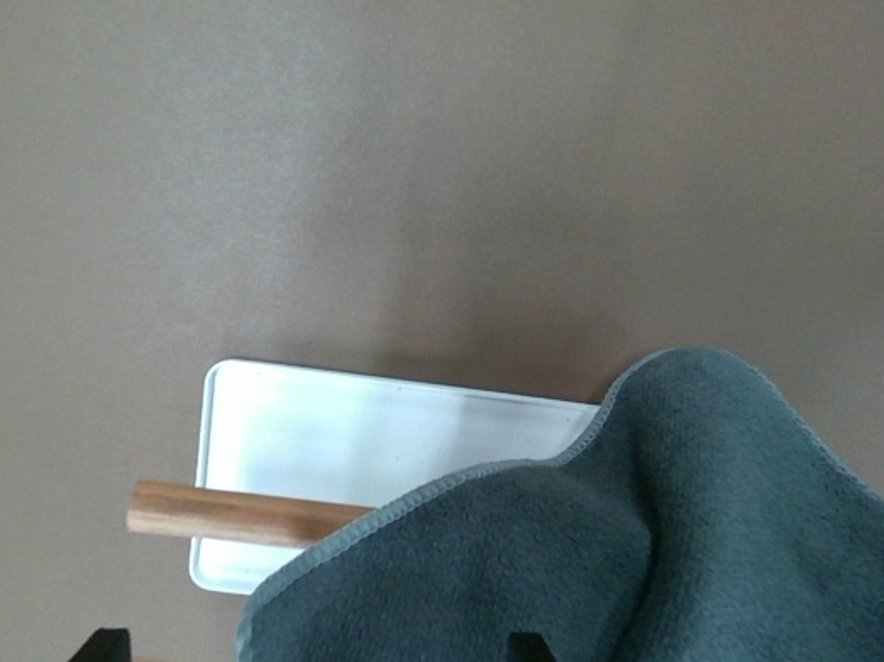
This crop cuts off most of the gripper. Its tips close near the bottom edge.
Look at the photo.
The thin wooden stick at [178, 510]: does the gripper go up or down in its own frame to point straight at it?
up
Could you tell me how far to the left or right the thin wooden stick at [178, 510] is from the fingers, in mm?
left 41
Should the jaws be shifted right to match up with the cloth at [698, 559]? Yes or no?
yes
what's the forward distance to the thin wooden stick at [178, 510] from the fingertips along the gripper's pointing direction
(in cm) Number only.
2.2
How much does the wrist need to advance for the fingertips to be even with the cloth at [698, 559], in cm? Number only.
1.2
